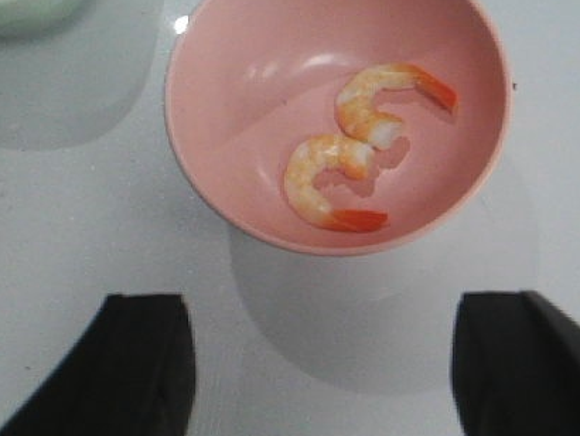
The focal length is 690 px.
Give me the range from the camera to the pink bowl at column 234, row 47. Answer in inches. Somewhere near 11.9 inches.
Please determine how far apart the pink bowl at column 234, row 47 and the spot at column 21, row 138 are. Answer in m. About 0.118 meters.
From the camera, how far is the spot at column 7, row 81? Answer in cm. Roughly 35.1 centimeters from the viewpoint.
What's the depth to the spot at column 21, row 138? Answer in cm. It's roughly 34.2 centimeters from the lens.
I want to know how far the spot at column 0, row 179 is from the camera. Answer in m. It's roughly 0.336 meters from the lens.
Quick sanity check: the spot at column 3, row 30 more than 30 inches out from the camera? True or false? false
